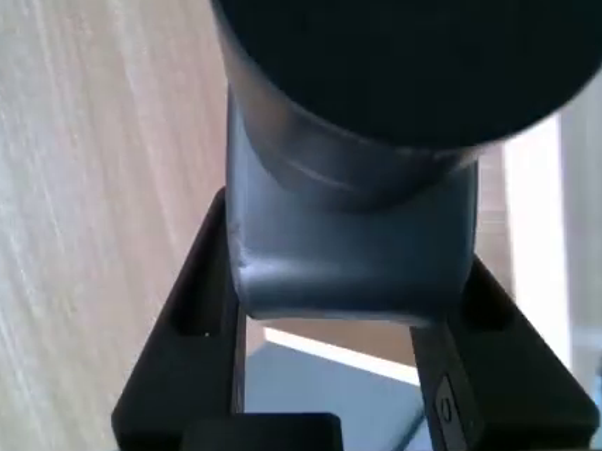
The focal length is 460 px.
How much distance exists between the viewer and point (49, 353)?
11.72 inches

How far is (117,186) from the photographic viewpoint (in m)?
0.320

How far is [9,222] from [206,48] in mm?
191

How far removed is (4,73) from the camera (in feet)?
0.852

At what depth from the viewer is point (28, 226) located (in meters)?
0.281

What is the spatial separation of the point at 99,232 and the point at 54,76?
10.6cm

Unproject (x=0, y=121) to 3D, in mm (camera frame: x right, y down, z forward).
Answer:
(-177, -61, 261)

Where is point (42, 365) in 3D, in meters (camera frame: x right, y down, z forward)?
(-0.169, 0.092, 0.295)

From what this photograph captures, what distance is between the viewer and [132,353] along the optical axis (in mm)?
342

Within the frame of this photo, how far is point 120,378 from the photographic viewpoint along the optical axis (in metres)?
0.336

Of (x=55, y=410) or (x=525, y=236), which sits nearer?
(x=525, y=236)

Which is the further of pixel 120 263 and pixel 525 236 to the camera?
pixel 120 263

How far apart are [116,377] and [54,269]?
0.312 ft

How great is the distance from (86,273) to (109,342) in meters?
0.054

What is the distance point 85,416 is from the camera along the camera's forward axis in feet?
1.043

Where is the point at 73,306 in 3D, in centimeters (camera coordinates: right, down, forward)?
(-15.4, 5.6, 30.7)

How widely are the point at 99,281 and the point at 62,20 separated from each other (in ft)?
0.567

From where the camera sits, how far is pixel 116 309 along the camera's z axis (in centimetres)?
32.9

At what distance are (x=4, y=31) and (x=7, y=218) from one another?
11.0 centimetres

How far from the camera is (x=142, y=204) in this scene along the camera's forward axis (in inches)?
13.16

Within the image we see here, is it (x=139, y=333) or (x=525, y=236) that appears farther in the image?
(x=139, y=333)
